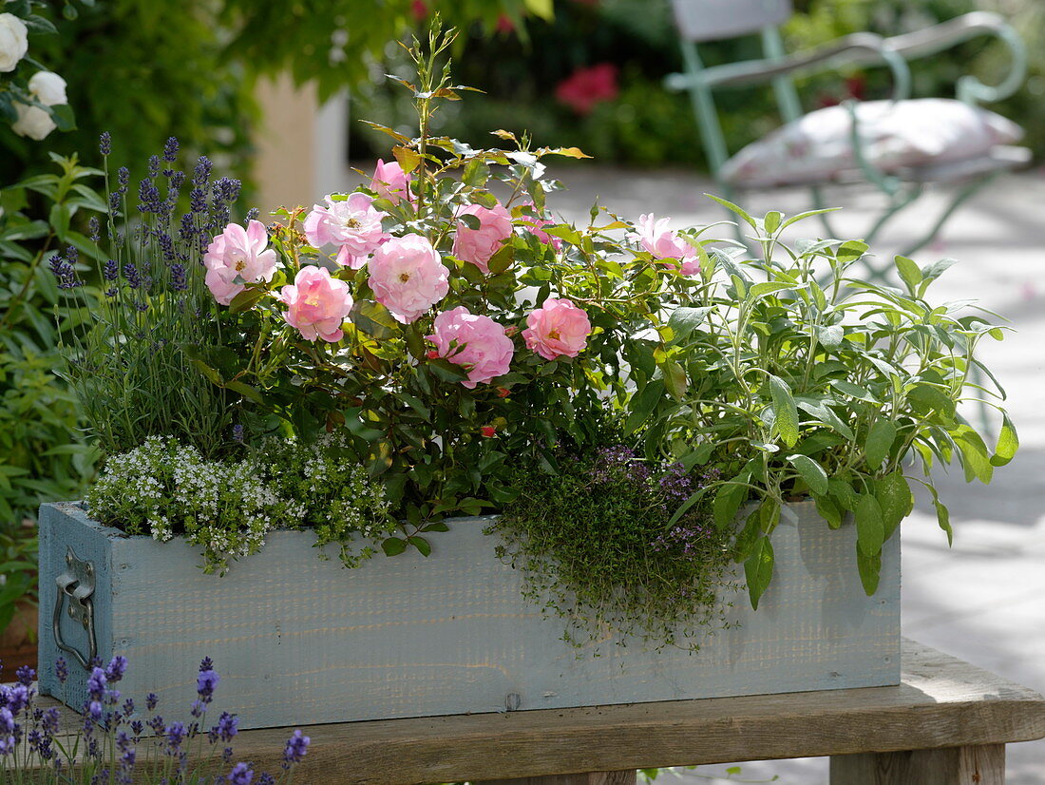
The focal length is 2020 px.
the floral cushion z distance from camera	10 feet.
3D distance between the lavender plant at column 149, row 310 and the floral cushion at column 877, row 136	6 feet.
the lavender plant at column 149, row 310 depth (from camera)	5 feet.
